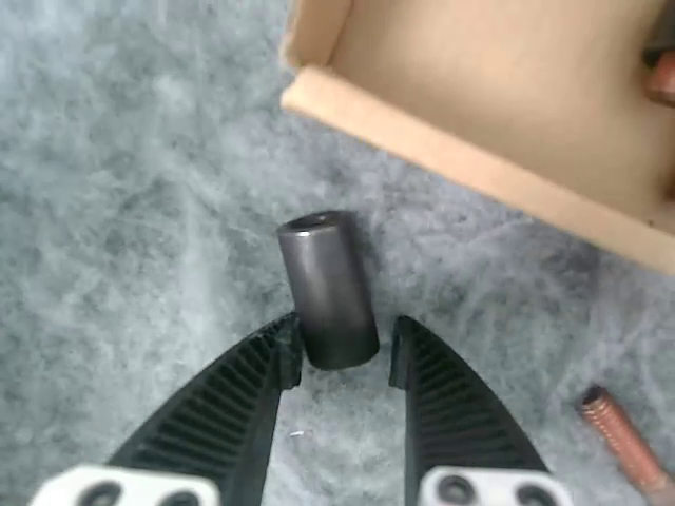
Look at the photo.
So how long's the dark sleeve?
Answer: 40 millimeters.
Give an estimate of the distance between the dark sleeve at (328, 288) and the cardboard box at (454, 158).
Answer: 46 millimeters.
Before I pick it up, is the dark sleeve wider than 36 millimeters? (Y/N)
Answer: N.
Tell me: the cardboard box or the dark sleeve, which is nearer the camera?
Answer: The cardboard box.
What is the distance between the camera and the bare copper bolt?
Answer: 130 millimeters.
